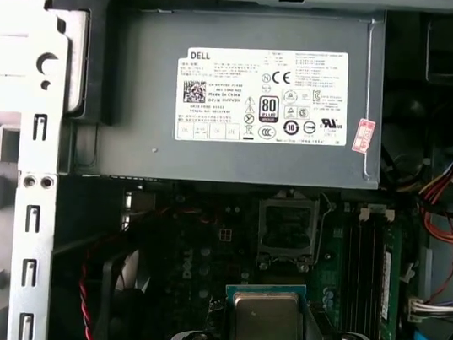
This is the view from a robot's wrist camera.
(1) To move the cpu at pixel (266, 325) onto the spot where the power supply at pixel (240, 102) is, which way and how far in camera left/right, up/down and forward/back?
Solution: left: 0.5 inches, up: 4.0 inches and back: 0.1 inches
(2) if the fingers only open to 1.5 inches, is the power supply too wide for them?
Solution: yes
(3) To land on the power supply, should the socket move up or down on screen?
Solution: up
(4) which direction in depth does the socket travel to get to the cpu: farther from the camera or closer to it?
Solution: closer
